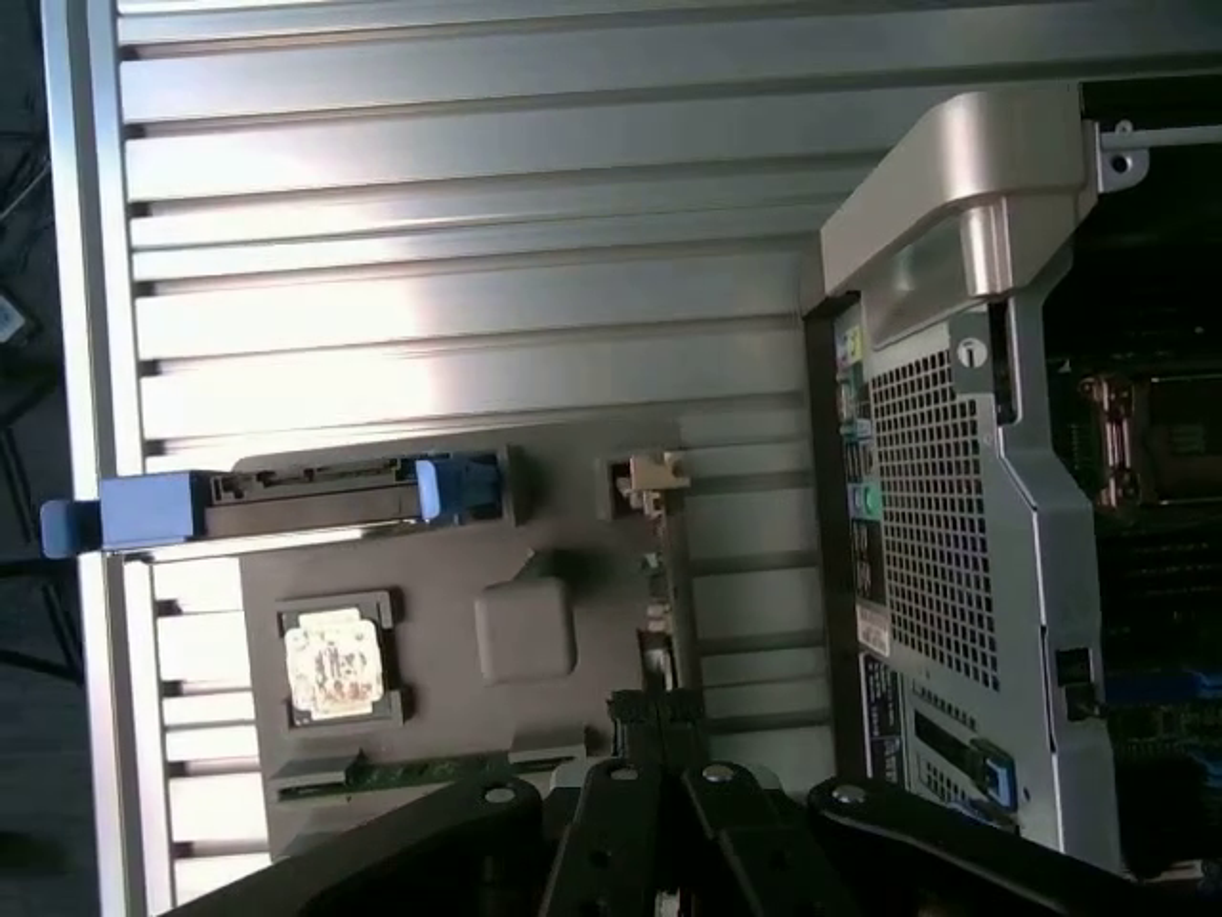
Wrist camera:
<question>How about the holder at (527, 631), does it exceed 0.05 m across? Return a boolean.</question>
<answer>False</answer>
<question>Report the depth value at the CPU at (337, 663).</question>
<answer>The camera is separated from the CPU at (337, 663) by 34.9 cm.</answer>
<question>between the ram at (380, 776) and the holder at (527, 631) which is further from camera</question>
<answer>Between the ram at (380, 776) and the holder at (527, 631), the object deeper in the scene is the ram.</answer>
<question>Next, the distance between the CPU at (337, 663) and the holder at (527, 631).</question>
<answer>The CPU at (337, 663) and the holder at (527, 631) sit about 16.4 cm from each other.</answer>
